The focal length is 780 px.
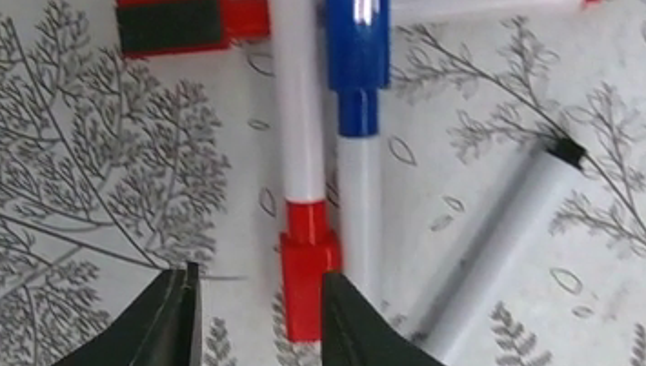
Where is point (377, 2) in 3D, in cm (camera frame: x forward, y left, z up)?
(15.7, -1.1, 3.6)

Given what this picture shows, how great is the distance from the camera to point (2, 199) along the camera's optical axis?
7.10 inches

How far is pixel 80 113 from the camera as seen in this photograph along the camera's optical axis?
178 millimetres

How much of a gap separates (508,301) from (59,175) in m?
0.11

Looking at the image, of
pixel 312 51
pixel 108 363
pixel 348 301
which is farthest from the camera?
pixel 312 51

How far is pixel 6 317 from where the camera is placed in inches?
7.32

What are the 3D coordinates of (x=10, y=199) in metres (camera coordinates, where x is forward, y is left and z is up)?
(0.180, 0.074, -0.004)

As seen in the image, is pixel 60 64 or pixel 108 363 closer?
pixel 108 363

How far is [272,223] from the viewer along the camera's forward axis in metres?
0.19

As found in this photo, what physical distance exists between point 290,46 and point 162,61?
3.2cm

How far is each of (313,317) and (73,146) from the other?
68mm

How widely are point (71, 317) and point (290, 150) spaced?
69mm

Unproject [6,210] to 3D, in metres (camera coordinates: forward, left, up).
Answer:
(0.181, 0.075, -0.007)

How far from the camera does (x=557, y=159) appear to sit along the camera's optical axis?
0.18 meters

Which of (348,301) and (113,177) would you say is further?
(113,177)

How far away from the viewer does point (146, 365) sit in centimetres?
9.2

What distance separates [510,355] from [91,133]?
11.5cm

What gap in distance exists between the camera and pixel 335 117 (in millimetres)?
180

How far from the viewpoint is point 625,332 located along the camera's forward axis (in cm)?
19.7

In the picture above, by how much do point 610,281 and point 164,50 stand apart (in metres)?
0.12

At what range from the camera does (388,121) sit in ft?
0.60

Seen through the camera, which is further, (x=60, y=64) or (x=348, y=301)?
(x=60, y=64)

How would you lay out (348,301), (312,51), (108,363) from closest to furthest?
(108,363)
(348,301)
(312,51)
